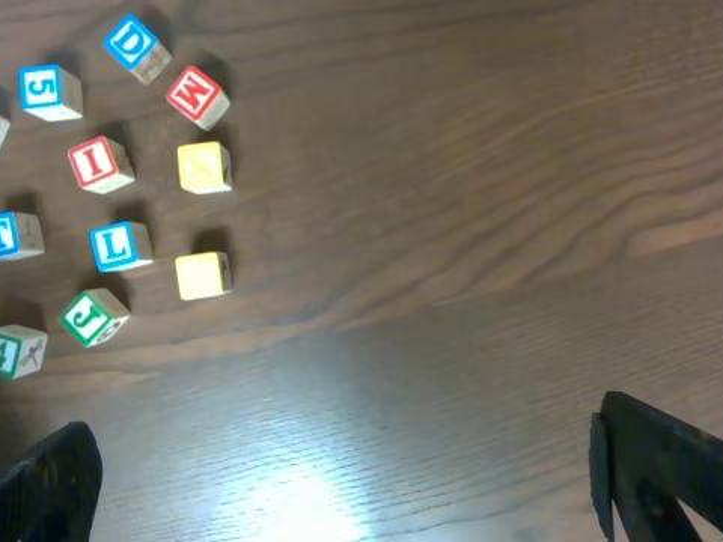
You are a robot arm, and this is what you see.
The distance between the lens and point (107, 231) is 34 centimeters.
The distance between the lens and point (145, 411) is 37 centimeters.
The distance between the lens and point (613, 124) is 38 centimeters.
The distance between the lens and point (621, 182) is 38 centimeters.
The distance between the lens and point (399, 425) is 38 centimeters.
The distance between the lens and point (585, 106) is 38 centimeters.
